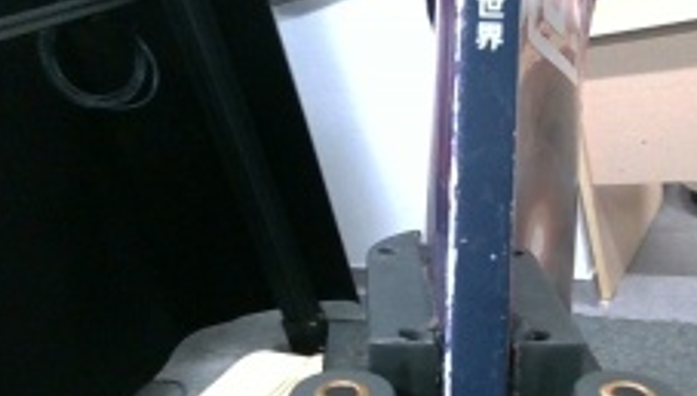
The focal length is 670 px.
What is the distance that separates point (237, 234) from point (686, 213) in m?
1.34

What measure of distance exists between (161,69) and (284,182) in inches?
16.31

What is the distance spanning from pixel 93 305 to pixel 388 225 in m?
0.85

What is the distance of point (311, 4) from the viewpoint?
1.80 m

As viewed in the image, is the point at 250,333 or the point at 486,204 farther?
the point at 250,333

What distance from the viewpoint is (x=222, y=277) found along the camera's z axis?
184.3 cm

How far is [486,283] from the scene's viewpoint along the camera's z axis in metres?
0.07

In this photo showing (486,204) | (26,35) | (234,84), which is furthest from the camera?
(234,84)

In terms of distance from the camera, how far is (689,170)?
4.726 feet

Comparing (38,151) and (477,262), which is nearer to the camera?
(477,262)

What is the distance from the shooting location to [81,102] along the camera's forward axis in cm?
153.8

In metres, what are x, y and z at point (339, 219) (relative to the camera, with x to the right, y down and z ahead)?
(-0.025, 0.070, 2.092)

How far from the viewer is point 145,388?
5.864 feet

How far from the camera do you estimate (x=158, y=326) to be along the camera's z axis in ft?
5.71

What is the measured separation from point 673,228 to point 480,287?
2.07 m

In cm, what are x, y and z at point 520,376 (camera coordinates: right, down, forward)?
(2.0, 2.1, 7.6)

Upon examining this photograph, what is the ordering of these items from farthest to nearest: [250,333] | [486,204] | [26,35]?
1. [250,333]
2. [26,35]
3. [486,204]

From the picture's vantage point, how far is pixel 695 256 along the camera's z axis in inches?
69.27

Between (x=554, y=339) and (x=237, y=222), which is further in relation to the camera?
(x=237, y=222)

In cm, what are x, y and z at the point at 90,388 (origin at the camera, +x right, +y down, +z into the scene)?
(-60.8, 45.3, 158.6)

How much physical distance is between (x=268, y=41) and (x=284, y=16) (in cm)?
20.1

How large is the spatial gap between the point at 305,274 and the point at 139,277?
0.44 metres

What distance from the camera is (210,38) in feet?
5.36
